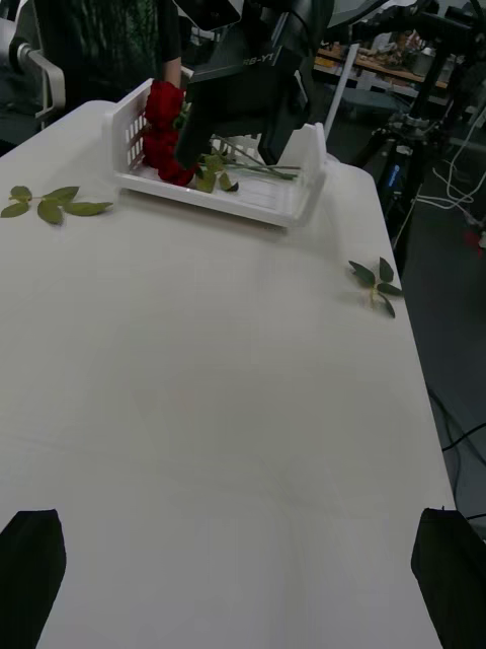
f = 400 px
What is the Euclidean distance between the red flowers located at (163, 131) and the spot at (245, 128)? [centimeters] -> 43.3
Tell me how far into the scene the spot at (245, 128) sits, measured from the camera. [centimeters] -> 36.5
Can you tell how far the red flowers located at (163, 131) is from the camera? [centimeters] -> 73.2
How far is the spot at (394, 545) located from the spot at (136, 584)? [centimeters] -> 22.9
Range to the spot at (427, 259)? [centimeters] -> 241.7
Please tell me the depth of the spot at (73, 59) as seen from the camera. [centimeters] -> 118.6
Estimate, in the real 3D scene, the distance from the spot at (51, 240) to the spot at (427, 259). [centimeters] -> 234.7
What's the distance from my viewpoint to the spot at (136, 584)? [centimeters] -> 29.9
